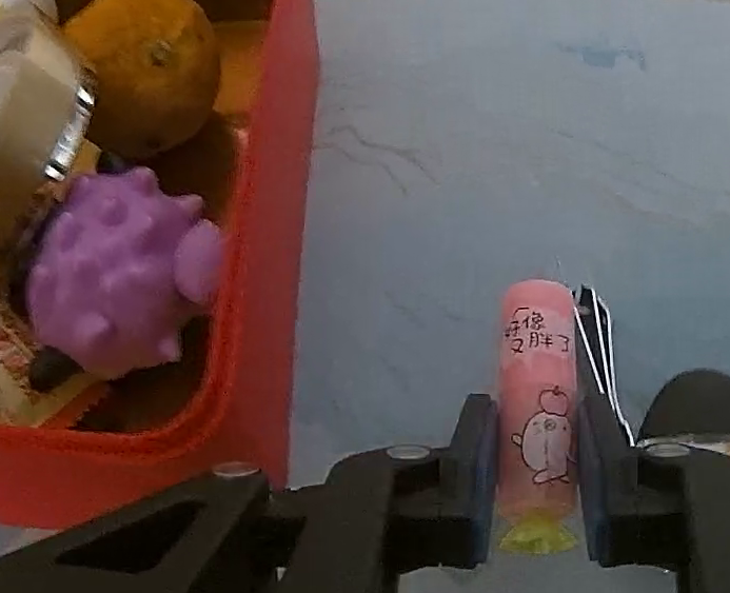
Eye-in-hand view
Operator: Of the pink cartoon-printed tube at pixel column 539, row 368 and the surface at column 597, row 293, which sits deeper in the scene?
Robot: It would be the surface at column 597, row 293.
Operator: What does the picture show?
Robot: A black gripper is around a pink cartoon-printed tube on a pale surface, beside a red container holding a bumpy purple toy, an orange fruit and other items.
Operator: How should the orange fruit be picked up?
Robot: Gently, without squeezing hard.
Operator: The surface at column 691, row 467 and the surface at column 464, row 105: how much farther off is the second one? Give it in millimetres.
Robot: Estimated 171 mm.
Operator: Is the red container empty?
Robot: No, it has things in it.
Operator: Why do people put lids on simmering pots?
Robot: To keep heat and steam in.
